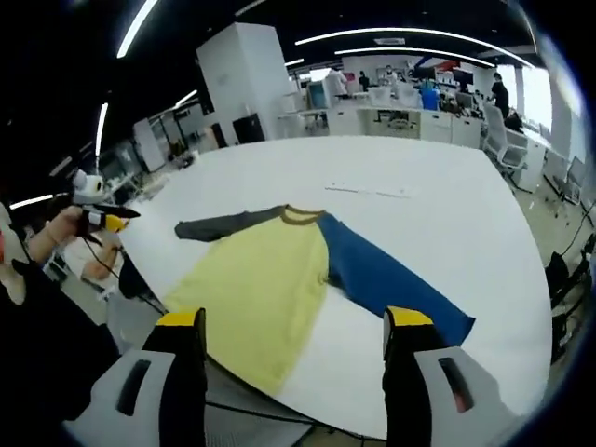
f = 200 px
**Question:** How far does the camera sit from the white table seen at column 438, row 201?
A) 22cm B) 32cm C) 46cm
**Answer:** C)

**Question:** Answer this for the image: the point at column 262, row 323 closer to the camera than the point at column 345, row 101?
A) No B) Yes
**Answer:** B)

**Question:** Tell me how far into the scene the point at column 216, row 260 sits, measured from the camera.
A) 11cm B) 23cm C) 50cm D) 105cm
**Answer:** C)

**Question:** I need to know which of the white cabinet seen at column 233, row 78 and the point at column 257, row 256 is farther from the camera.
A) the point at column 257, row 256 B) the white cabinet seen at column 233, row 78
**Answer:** B)

